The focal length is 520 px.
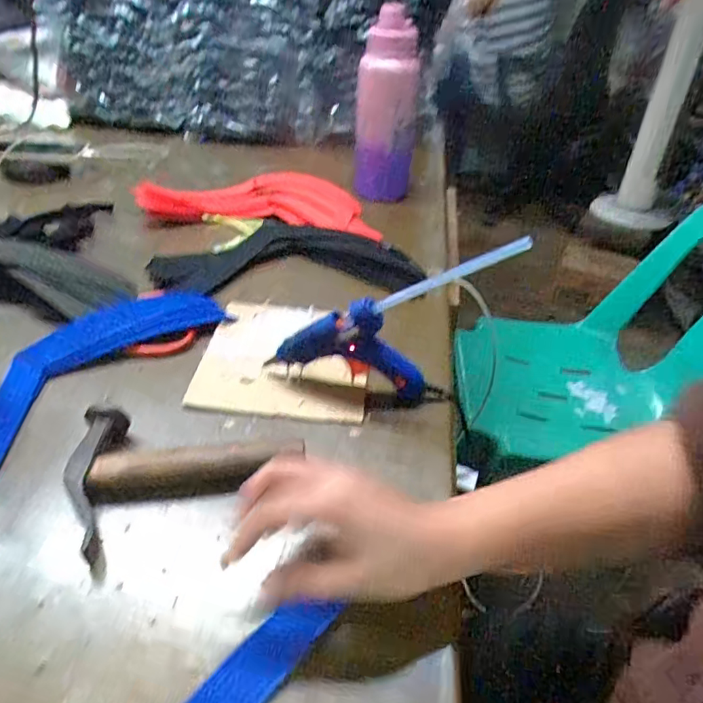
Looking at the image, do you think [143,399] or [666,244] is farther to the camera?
[666,244]

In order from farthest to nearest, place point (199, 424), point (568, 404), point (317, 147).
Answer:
1. point (317, 147)
2. point (568, 404)
3. point (199, 424)

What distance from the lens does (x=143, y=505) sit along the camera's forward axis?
1.212 ft

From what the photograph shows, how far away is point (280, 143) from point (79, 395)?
0.71 meters

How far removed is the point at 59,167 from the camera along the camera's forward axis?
31.57 inches

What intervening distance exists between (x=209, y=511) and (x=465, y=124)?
3.298 ft

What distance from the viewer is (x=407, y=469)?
41.8 centimetres

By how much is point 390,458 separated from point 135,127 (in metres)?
0.88

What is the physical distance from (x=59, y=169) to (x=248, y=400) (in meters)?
0.60

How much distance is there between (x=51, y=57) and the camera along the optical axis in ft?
2.99

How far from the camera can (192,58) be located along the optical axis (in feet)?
2.96

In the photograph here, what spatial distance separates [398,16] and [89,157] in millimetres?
508

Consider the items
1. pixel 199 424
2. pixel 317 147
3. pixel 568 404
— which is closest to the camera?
pixel 199 424

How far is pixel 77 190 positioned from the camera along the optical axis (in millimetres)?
820

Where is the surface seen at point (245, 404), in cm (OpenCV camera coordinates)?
(-9.3, 4.7, 45.5)

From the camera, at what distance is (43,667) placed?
29.6 centimetres

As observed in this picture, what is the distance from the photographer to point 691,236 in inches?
37.36

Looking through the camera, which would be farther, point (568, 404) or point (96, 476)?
point (568, 404)

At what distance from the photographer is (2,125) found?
0.94 m

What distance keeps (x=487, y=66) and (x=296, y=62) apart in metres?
1.36

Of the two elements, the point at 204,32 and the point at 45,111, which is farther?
the point at 45,111

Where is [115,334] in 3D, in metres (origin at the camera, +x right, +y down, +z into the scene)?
(-0.223, -0.016, 0.490)

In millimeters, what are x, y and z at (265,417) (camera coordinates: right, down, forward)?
(-75, 58, 450)
